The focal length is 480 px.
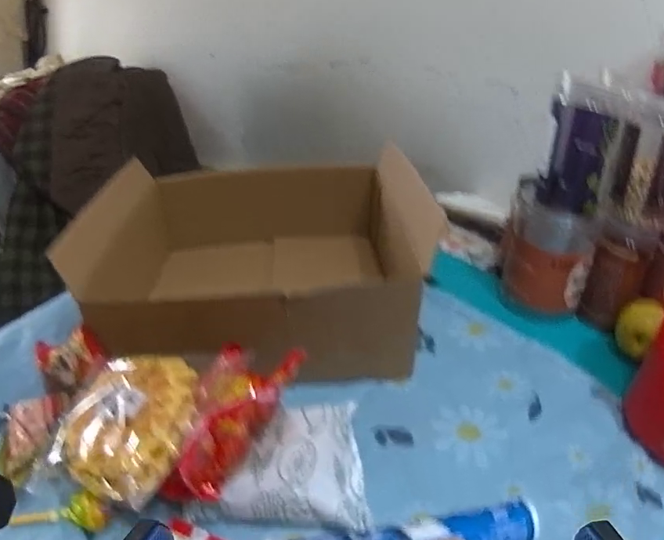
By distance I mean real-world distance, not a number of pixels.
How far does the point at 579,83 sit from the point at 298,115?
0.66 meters

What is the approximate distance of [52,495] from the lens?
248mm

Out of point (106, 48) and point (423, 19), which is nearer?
point (423, 19)

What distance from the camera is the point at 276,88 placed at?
37.07 inches

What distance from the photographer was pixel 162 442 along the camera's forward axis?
221 millimetres

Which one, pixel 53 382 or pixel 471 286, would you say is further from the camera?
pixel 471 286

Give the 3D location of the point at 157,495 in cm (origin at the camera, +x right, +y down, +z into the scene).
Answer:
(-10.9, 13.0, 25.5)

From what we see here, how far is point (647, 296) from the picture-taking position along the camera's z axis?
39.0 cm

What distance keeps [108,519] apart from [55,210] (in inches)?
29.20

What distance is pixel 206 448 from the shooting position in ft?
0.67

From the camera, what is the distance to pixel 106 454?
8.70 inches

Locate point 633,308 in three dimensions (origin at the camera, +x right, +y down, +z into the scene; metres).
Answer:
(0.268, 0.022, 0.371)

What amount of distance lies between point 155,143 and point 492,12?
0.71 m

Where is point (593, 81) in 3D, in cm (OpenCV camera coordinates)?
(19.9, -16.3, 32.7)

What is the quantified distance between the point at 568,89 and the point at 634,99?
0.06m

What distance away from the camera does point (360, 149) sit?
828 millimetres

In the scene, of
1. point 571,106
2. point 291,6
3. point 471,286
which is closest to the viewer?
point 571,106

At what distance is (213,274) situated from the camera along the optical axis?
18.81 inches

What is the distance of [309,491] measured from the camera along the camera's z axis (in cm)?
23.1

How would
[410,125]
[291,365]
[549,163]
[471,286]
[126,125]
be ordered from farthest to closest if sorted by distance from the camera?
[126,125] → [410,125] → [471,286] → [549,163] → [291,365]

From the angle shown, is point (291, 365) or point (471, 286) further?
point (471, 286)

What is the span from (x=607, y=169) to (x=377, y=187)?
0.23 meters

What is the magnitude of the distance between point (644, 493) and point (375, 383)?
0.21 m
